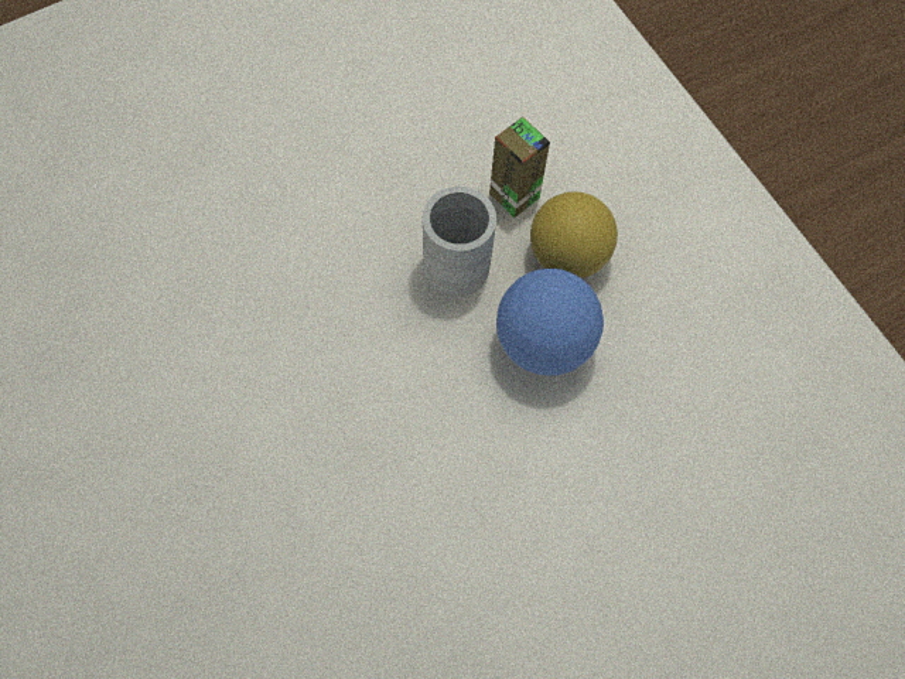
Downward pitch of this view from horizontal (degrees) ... 67 degrees
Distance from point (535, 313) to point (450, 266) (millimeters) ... 68 mm
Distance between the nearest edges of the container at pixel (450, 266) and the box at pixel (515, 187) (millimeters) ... 32 mm
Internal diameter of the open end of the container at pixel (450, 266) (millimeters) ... 37 mm
